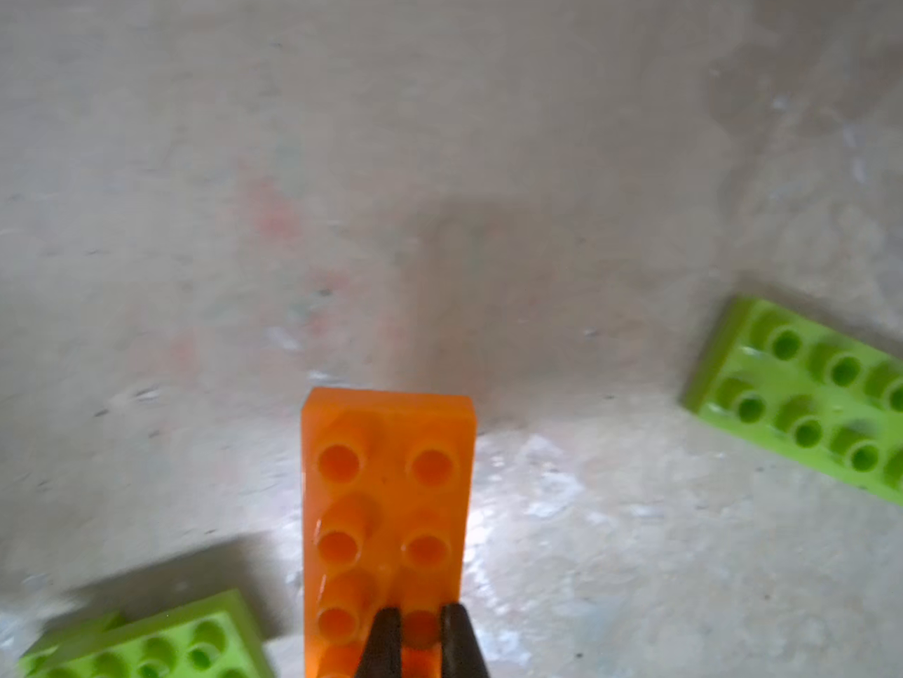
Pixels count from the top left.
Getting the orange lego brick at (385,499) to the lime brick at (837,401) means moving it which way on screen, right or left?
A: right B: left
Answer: A
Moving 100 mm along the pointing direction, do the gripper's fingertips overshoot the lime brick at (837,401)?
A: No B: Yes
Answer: B
